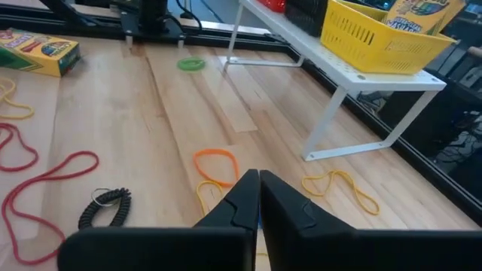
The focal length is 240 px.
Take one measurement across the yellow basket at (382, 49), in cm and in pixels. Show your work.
Actual size ≈ 15.0 cm
Edge pixels: (323, 27), (434, 57)
Size in the image = sqrt((434 - 323)^2 + (57 - 27)^2) = 115 px
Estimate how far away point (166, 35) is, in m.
0.52
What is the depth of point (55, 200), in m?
0.23
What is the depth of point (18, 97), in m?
0.31
